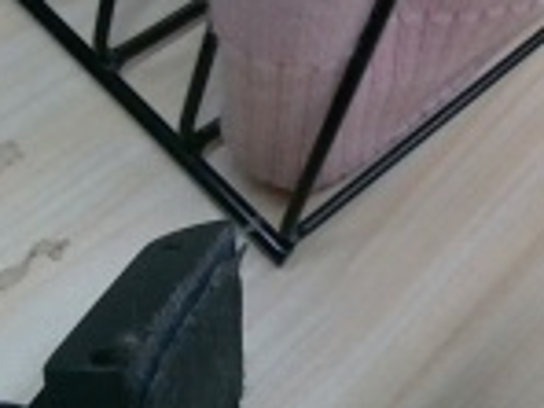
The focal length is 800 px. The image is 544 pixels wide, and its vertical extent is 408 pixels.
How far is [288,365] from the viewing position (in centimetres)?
16.4

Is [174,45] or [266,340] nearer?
[266,340]

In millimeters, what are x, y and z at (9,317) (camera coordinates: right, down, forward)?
(-53, 23, 173)

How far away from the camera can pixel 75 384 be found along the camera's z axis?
71 mm

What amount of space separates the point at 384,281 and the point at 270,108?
44 millimetres

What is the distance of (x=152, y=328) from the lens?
0.077 meters

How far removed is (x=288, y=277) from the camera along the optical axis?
0.566 ft

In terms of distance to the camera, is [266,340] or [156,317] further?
[266,340]

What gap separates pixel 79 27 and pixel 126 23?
0.012 m

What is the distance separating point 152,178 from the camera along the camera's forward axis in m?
0.186

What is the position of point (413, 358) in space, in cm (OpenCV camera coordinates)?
(2.9, 3.2, 16.2)

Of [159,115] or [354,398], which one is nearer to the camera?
[354,398]

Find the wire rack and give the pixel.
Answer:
(82, 9)

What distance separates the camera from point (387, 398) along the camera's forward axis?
15.9 centimetres

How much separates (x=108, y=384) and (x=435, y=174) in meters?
0.124

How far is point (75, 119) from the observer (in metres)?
0.195

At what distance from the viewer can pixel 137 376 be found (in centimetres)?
7.1

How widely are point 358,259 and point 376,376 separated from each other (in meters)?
0.026
